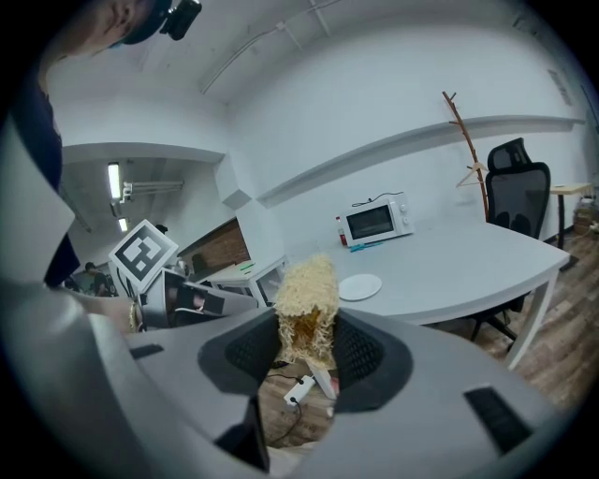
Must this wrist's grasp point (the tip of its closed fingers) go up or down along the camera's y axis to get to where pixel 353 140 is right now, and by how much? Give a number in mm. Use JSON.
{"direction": "up", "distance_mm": 885}

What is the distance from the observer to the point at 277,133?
4.232 ft

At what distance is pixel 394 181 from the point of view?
1074 millimetres

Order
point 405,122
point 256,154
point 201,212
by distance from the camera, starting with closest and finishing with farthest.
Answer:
point 405,122 < point 256,154 < point 201,212

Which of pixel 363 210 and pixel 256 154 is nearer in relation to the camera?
pixel 363 210

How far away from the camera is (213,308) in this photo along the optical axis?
0.14 m

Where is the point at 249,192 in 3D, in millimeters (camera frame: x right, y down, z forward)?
(-647, -552, 1570)

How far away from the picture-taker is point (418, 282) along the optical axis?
33.5cm

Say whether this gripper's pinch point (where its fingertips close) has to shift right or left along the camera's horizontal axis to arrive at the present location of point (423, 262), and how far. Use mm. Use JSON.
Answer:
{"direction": "right", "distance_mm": 436}

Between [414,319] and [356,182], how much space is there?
122.5cm

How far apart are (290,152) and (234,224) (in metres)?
1.44

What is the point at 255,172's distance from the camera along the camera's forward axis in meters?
1.52

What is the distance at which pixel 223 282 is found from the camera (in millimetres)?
1256

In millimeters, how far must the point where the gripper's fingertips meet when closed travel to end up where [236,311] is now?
103

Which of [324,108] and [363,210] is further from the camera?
[324,108]

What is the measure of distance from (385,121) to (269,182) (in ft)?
4.16

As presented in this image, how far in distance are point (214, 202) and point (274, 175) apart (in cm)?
133.3

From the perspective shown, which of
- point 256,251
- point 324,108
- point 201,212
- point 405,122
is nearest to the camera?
point 405,122

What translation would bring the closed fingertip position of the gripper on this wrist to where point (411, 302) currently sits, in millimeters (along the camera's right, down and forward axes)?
(269, 104, 172)

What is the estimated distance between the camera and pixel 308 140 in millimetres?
1183

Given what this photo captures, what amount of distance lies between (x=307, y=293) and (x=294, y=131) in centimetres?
157.6

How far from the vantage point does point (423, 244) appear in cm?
54.2

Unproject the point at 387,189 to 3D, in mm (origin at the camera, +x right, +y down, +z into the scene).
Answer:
(750, -441, 1117)

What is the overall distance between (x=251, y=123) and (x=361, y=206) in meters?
1.68

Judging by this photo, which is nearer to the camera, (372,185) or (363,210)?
(363,210)

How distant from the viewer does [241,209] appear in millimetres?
1720

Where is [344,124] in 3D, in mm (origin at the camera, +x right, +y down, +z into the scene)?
(357, -994, 1010)
